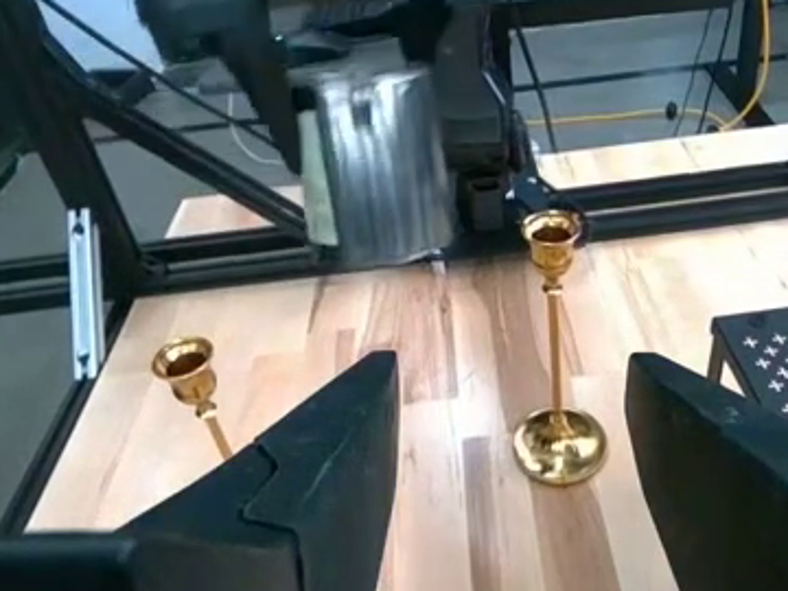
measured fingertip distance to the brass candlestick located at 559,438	16 inches
